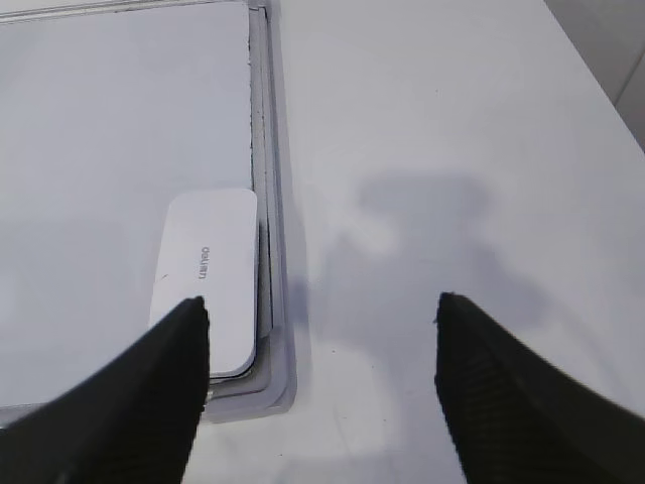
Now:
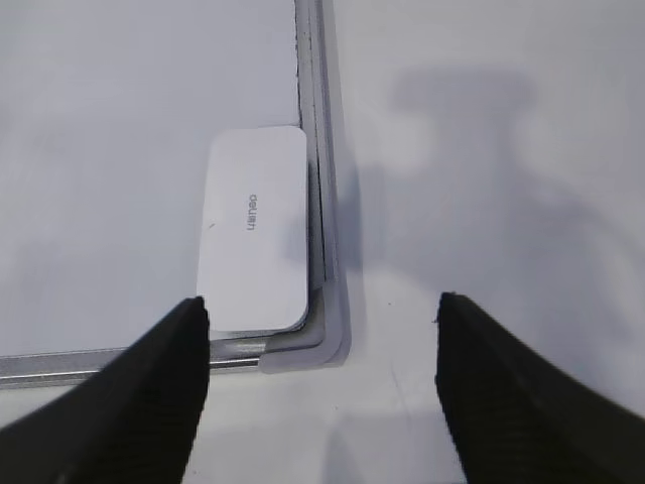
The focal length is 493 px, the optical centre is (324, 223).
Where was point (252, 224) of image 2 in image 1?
[203, 273]
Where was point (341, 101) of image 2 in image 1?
[290, 170]
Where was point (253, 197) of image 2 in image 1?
[205, 249]
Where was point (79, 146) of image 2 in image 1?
[37, 209]
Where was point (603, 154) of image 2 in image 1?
[518, 216]
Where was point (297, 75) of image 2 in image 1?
[251, 147]
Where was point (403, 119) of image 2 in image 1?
[346, 186]
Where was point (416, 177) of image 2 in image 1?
[358, 236]
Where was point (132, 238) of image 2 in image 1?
[84, 293]
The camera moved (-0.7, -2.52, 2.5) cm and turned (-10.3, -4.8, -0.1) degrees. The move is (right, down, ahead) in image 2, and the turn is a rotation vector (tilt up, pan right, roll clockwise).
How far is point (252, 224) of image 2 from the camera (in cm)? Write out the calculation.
Match in image 1: (203, 273)
Lens distortion: small
Corrected for the turn = (203, 273) rotated by (10.3, 4.8, 0.1) degrees = (246, 184)
Disparity in y = 184 − 224 = -40 px
Pixels from centre = 184 − 223 = -39 px
Depth = (focal length × move down − pixels from centre × move ahead) ÷ disparity = (493 × (-2.52) − (-39) × 2.5) ÷ (-40) = (-1242.36 − (-97.5)) ÷ (-40) = -1144.86 ÷ (-40) = 28.6 cm
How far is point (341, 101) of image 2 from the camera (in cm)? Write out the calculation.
Match in image 1: (290, 170)
Lens distortion: small
Corrected for the turn = (290, 170) rotated by (10.3, 4.8, 0.1) degrees = (331, 78)
Disparity in y = 78 − 101 = -23 px
Pixels from centre = 78 − 223 = -145 px
Depth = (focal length × move down − pixels from centre × move ahead) ÷ disparity = (493 × (-2.52) − (-145) × 2.5) ÷ (-23) = (-1242.36 − (-362.5)) ÷ (-23) = -879.86 ÷ (-23) = 38.3 cm
